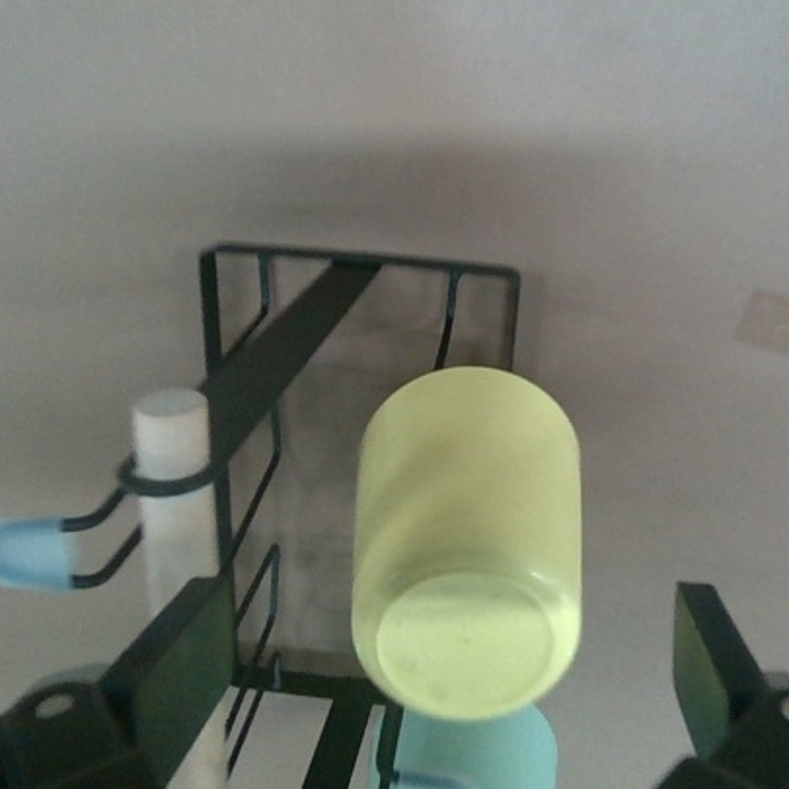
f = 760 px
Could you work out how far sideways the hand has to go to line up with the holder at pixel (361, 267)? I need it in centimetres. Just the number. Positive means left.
+4.7
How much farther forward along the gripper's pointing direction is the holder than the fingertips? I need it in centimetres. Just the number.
14.6
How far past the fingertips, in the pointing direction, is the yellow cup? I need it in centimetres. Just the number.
3.6
